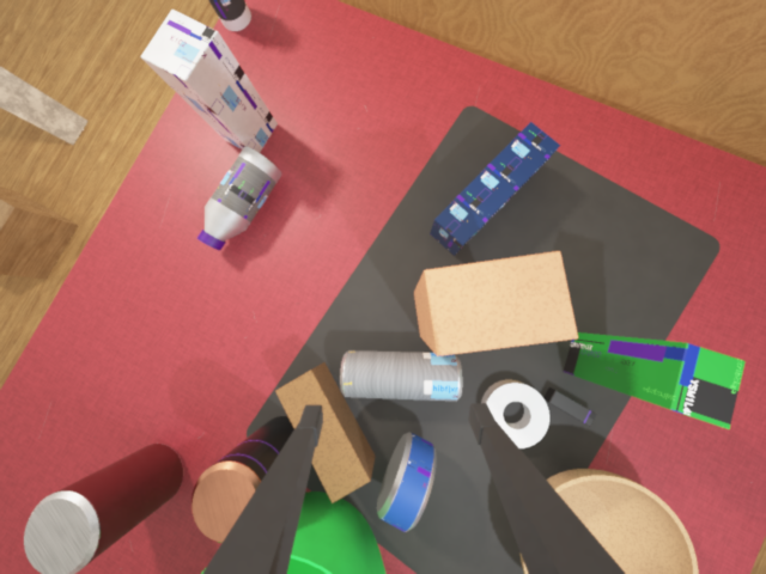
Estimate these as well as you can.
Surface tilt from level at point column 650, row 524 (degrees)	58
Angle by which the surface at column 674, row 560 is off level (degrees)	72
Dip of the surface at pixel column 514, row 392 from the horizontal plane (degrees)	0
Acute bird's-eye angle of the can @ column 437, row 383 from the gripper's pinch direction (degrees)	1
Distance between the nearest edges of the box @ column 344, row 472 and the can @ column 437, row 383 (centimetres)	1.1
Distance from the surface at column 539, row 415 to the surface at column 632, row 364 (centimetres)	11.7
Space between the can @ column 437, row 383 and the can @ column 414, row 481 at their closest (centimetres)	3.6
